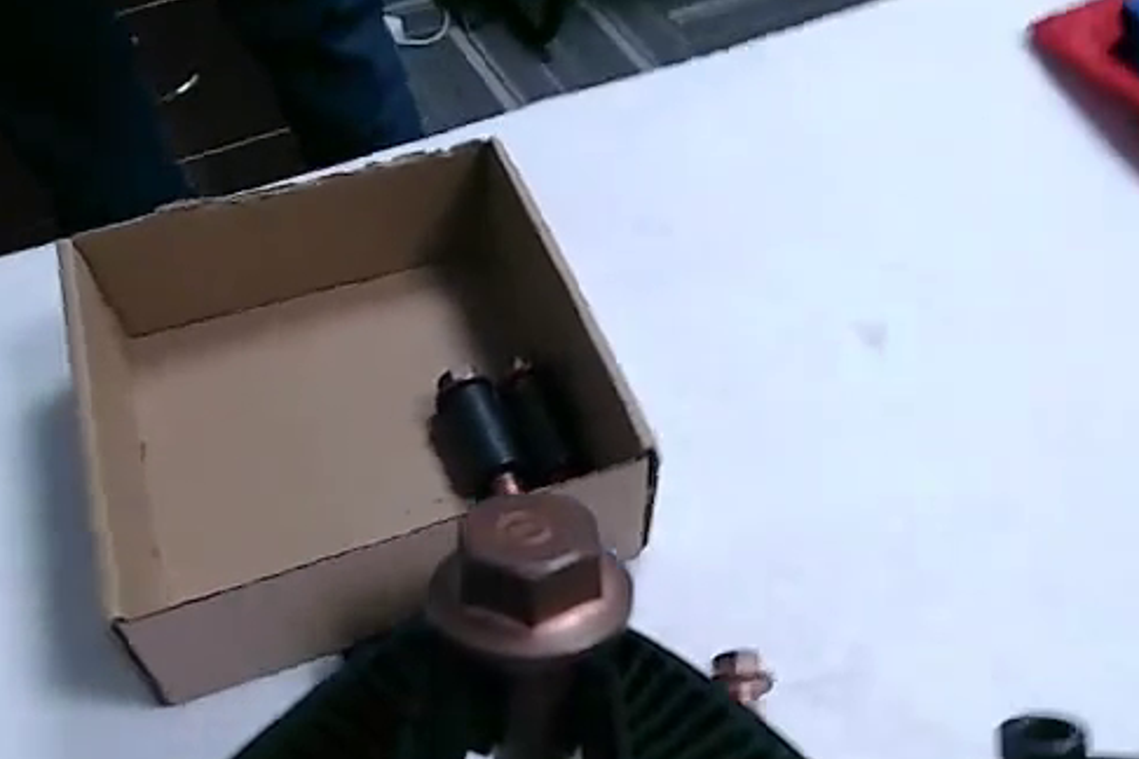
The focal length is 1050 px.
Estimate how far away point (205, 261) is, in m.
0.402
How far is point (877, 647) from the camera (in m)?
0.324
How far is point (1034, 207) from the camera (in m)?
0.442
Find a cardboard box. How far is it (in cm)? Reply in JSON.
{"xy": [263, 338], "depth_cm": 40.8}
